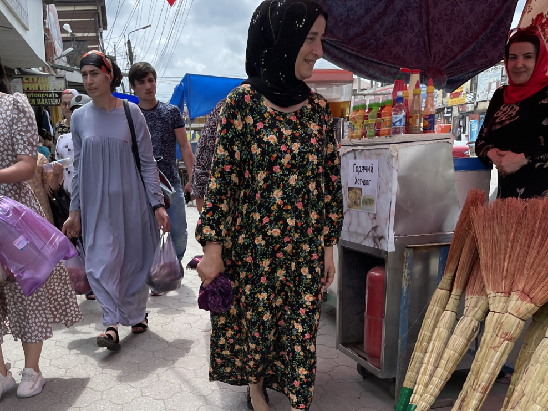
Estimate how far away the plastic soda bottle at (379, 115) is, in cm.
265.0
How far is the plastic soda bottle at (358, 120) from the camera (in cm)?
278.3
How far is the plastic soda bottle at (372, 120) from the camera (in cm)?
268.8
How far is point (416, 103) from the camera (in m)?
2.57
